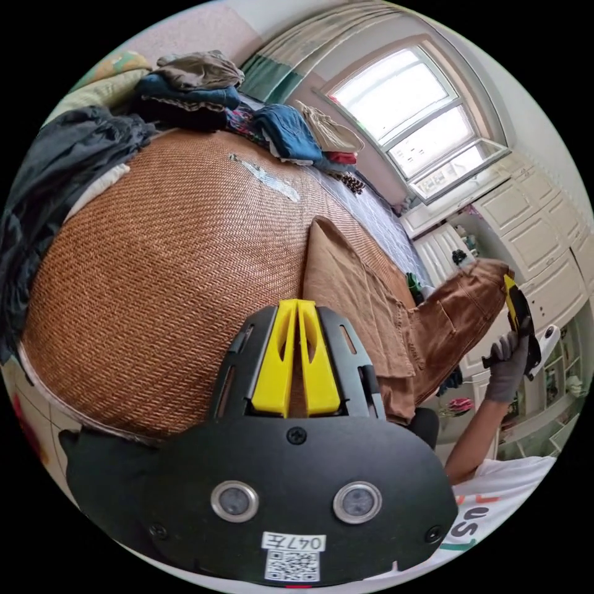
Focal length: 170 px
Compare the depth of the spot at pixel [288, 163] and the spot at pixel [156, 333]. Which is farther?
spot at pixel [288, 163]

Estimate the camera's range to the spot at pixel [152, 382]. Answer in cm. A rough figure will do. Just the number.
13

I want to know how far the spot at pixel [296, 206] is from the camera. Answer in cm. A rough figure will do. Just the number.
49

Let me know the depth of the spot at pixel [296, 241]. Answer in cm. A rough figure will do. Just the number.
38

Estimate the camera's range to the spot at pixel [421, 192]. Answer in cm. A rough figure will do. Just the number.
239

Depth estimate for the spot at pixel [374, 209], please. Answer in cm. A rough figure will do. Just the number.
179

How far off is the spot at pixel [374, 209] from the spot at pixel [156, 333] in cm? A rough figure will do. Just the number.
225

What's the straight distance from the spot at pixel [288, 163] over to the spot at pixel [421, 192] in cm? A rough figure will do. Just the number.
324

